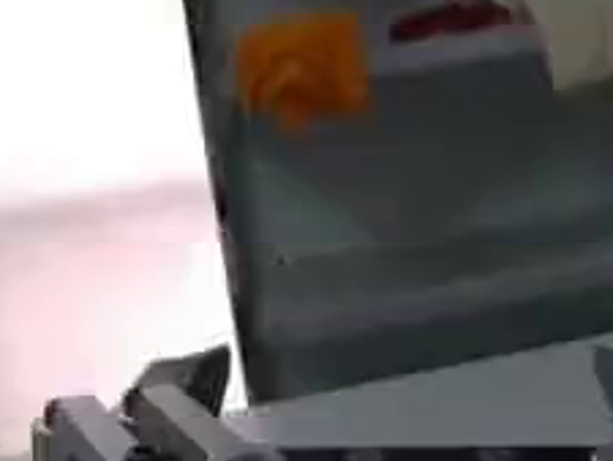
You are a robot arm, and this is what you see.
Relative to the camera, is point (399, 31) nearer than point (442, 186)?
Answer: yes
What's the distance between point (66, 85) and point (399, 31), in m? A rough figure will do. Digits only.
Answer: 0.8
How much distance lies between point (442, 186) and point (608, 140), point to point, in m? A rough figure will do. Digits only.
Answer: 0.3
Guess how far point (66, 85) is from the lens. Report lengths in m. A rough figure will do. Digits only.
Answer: 1.8
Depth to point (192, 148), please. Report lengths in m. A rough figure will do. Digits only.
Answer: 1.9
